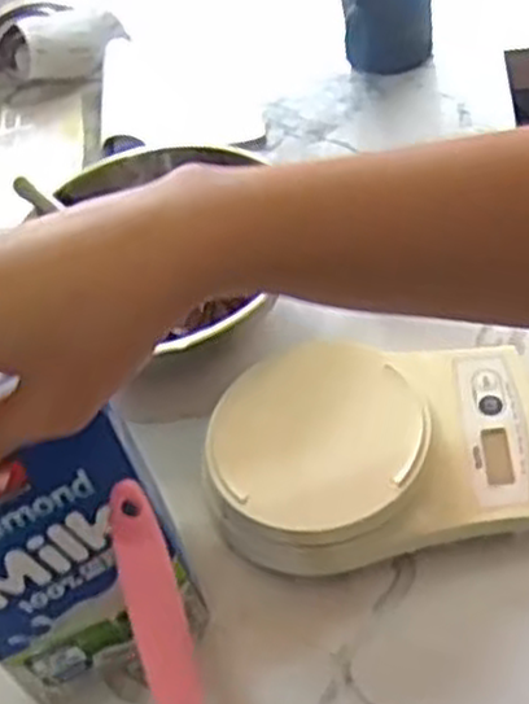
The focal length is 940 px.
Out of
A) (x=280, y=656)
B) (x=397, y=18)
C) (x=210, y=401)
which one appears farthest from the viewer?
(x=397, y=18)

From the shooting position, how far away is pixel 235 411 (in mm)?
544

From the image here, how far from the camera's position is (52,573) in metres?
0.426

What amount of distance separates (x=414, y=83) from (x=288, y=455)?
0.399 metres

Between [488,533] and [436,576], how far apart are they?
36 millimetres

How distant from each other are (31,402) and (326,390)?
246 millimetres

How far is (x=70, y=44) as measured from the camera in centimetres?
83.1

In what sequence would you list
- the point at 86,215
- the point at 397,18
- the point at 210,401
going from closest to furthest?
the point at 86,215
the point at 210,401
the point at 397,18

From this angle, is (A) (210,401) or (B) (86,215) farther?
(A) (210,401)

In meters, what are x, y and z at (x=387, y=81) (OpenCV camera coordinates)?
(0.105, -0.234, 0.786)

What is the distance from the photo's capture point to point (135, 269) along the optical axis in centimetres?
31.4

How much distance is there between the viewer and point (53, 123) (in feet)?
2.814

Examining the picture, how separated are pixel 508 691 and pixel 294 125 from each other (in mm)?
485

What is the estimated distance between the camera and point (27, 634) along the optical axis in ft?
1.471

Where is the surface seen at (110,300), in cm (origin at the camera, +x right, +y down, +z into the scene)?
(-4.8, -1.8, 31.5)

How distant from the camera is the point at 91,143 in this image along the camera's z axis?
31.47 inches

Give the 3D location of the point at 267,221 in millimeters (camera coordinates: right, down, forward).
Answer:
(2, -45, 320)

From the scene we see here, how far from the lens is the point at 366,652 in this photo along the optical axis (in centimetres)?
49.2

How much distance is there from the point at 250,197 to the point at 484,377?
0.286 m

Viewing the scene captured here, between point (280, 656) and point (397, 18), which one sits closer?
point (280, 656)

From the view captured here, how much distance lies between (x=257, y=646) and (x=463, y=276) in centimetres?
24.7

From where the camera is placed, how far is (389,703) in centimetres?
47.4
